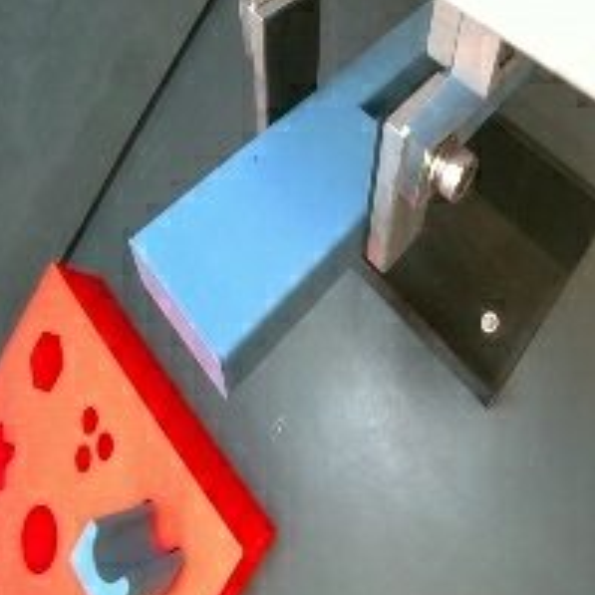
> Measure how far the point at (219, 372) and the point at (384, 183) are from each other. Give it in centimetres. Tell me briefly.
Approximately 5.7 cm.
> Determine the distance from the point at (46, 467) to the point at (351, 186). Give it in centimetres. Tell me briefly.
Straight line: 31.1 cm.
> Of the two, the point at (351, 186) and the point at (204, 142), which one is farther back? Tell me briefly.
Farther: the point at (204, 142)
> Is the point at (46, 467) farther from the camera than the point at (249, 150)?
yes
> Please tell me the depth of the point at (384, 183) as seen from the camera. Give it in centimetres. Answer in a sentence.
I'd estimate 12.3 cm.
> Kindly provide the distance between the point at (204, 142) and the point at (249, 150). Give it in centimetres. Answer in a sentence.
It comes to 25.9 cm.
> Range to the point at (548, 318) in centimetres? Answer in a sentence.
The depth is 28.0 cm.
